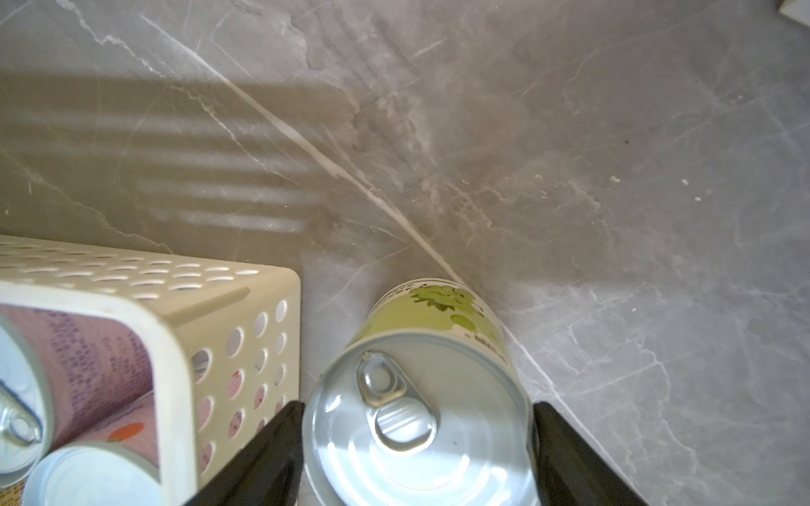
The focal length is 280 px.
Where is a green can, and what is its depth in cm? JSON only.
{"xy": [417, 415], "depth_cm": 8.4}
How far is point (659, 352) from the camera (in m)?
0.14
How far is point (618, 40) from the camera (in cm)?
12.0
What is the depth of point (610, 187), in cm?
12.7
